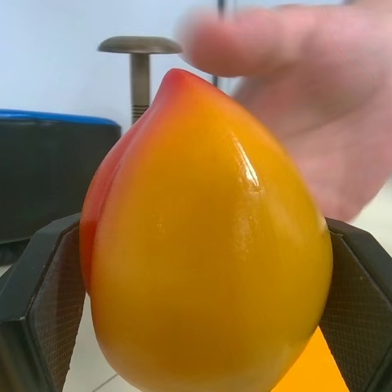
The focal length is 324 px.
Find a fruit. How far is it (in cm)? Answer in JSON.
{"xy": [205, 244], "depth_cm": 6.3}
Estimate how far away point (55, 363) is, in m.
0.066
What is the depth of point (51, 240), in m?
0.074
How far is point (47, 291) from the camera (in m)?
0.064
